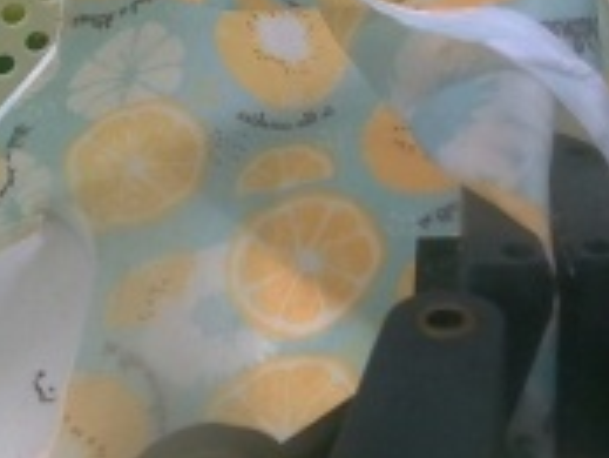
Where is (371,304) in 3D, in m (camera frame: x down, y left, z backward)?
(0.022, -0.021, -0.231)

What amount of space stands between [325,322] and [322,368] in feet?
0.05

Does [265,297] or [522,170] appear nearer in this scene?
[522,170]

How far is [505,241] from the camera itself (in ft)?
0.28

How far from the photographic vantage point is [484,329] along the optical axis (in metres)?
0.07

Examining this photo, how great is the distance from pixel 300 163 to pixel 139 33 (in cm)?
6.8

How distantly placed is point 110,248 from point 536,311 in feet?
0.67

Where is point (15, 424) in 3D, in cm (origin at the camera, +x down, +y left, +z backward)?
(5.6, 8.2, -25.2)

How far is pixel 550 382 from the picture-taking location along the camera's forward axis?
8.2 cm

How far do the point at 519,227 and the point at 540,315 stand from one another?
0.01 m

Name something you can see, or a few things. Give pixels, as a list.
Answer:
- fruit-print bag (293, 47)

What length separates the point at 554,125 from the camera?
106 millimetres

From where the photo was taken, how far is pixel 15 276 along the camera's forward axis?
278 mm

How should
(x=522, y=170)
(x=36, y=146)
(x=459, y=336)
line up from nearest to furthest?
(x=459, y=336) < (x=522, y=170) < (x=36, y=146)

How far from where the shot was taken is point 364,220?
0.25 meters

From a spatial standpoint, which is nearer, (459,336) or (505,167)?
(459,336)

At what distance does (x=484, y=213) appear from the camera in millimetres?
90

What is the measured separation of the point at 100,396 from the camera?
0.803ft
